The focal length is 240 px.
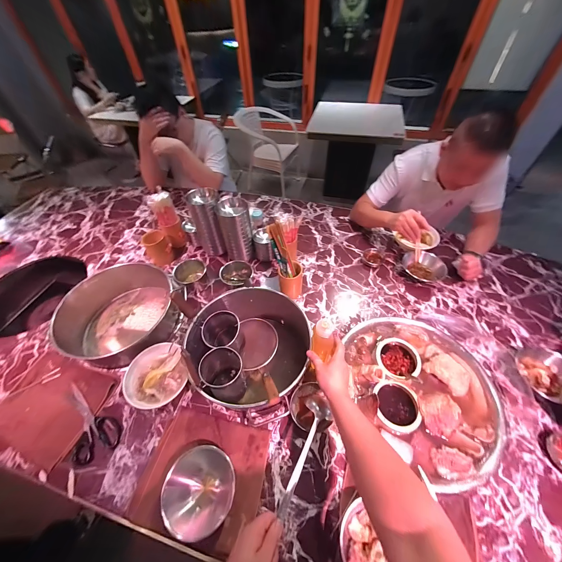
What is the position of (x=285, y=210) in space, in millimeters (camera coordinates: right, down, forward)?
(25, -363, 1241)

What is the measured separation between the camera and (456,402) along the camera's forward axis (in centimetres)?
66.6

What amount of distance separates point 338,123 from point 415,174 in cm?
150.1

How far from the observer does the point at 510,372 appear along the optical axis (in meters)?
0.703

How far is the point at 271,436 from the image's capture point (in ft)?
2.026

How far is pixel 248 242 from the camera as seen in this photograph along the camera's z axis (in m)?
0.944

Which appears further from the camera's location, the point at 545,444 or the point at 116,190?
the point at 116,190

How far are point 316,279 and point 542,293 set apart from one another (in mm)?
811

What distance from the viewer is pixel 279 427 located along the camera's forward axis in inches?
24.80

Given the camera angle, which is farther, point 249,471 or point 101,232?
point 101,232

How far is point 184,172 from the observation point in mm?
1411

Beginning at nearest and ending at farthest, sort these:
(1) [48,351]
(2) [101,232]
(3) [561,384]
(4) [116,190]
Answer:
1. (3) [561,384]
2. (1) [48,351]
3. (2) [101,232]
4. (4) [116,190]

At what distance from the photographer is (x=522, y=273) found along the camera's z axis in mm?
938

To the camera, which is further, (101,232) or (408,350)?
(101,232)

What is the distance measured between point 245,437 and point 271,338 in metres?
0.315

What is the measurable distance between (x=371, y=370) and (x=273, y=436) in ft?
1.047

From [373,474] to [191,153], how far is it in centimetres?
147.9

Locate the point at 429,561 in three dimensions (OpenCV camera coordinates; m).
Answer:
(0.158, 0.299, 0.257)

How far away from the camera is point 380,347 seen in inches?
28.68

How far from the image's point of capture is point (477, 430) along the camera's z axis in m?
0.614

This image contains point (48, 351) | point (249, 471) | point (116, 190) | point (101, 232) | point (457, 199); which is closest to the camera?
point (249, 471)

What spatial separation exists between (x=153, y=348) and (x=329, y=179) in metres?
2.339

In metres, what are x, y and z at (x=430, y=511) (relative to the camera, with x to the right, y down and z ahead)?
(0.186, 0.287, 0.300)
